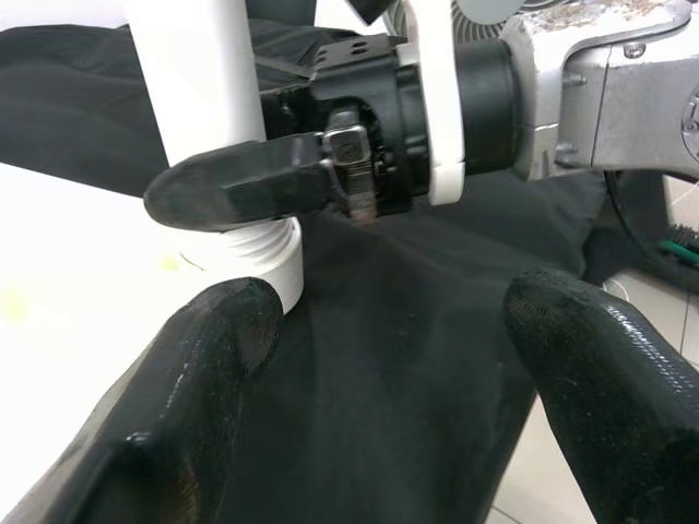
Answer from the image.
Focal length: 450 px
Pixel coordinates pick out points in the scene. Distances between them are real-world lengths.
Q1. Could you work out the distance between pixel (x=199, y=38) and pixel (x=422, y=78)? Tell me briefly.
A1. approx 6.7 cm

Q2. What distance separates pixel (x=28, y=62) from pixel (x=170, y=214)? Tell me briefly.
A2. About 34.5 cm, straight-line.

Q3. How far away from the viewer does pixel (x=422, y=78) sit? Tell me briefly.
A3. It's about 13.0 cm away.

Q4. Depth of pixel (x=28, y=62) from the viewer? Tell me briefly.
A4. Close to 37.1 cm.

Q5. How far do you reckon pixel (x=436, y=495) is from pixel (x=393, y=382)? Tell me briefly.
A5. Estimated: 4.4 cm.

